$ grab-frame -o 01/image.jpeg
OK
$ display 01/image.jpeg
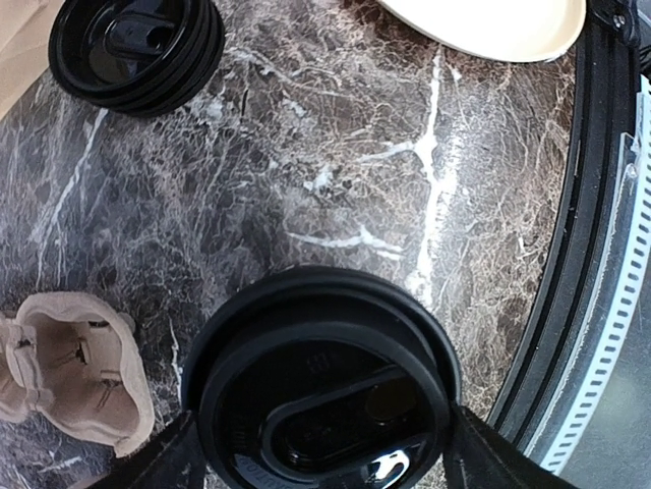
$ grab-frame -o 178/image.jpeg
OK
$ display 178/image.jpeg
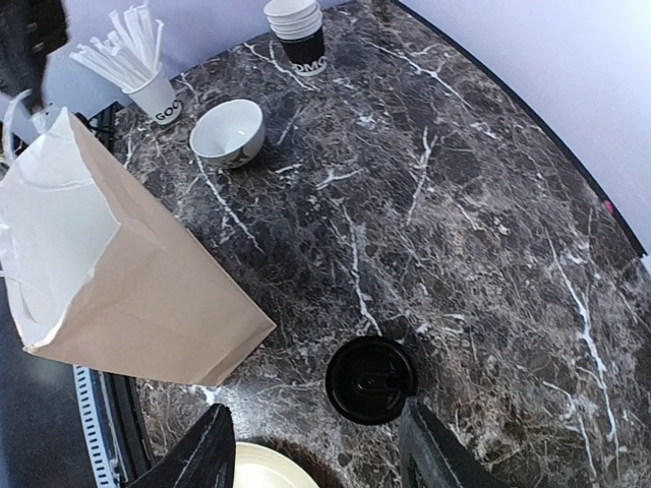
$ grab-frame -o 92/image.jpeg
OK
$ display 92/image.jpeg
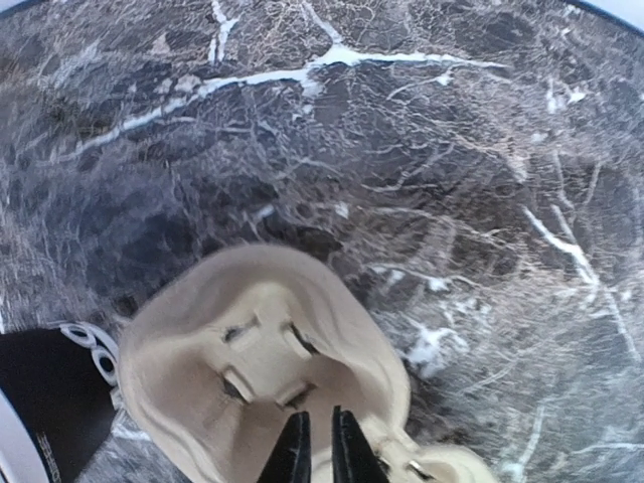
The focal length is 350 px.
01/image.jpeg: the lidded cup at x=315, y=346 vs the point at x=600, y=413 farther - The point at x=600, y=413.
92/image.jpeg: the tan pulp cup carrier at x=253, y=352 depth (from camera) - 15.9 centimetres.
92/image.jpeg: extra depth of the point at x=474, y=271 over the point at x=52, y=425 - 8.2 centimetres.
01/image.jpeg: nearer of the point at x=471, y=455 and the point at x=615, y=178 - The point at x=471, y=455.
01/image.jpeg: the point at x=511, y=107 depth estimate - 20.1 centimetres.
